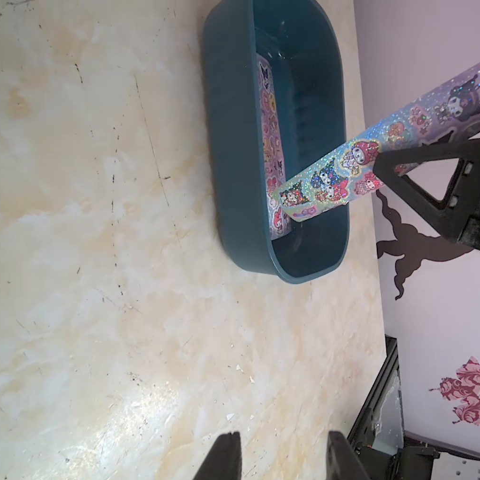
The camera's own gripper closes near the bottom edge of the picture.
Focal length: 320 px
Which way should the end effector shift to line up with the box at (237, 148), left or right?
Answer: Left
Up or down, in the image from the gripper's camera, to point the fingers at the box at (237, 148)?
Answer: Up
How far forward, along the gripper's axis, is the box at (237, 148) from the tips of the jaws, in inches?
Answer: 8.0 inches
